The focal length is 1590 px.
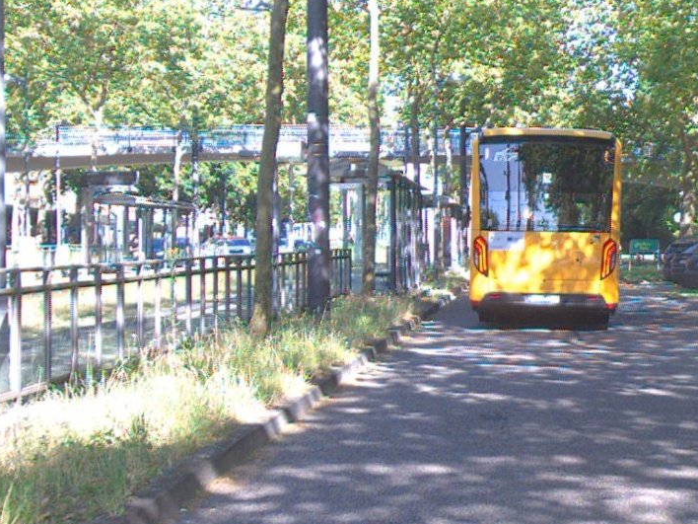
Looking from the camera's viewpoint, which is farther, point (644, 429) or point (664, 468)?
point (644, 429)

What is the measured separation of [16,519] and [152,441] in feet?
5.91

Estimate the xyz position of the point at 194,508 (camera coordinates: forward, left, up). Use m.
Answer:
(9.10, 0.85, -1.31)

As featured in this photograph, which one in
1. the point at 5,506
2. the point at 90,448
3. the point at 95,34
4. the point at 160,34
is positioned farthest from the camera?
the point at 160,34

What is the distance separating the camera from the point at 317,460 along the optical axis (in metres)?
10.8

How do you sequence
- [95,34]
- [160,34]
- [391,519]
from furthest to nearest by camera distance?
[160,34] → [95,34] → [391,519]

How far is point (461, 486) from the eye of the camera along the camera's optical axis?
31.8 feet

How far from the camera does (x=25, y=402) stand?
37.2 feet

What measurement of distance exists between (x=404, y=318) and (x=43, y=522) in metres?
18.0

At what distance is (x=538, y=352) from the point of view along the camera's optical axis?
20351 mm

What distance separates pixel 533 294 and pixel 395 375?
9435 mm

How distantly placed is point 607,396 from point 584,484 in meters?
5.35

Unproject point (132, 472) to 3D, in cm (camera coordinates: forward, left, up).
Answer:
(907, 119, -111)

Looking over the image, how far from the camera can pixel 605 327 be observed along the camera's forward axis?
85.8 feet

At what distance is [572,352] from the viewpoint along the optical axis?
2074 centimetres

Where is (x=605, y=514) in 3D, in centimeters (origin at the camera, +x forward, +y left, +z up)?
(869, -141, -133)

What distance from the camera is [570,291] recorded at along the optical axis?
26.0 m

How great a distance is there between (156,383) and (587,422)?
3473mm

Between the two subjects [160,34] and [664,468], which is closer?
[664,468]

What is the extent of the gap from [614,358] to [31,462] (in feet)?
38.5

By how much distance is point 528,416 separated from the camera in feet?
43.7

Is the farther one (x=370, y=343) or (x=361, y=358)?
(x=370, y=343)

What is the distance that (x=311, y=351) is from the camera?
16183 mm
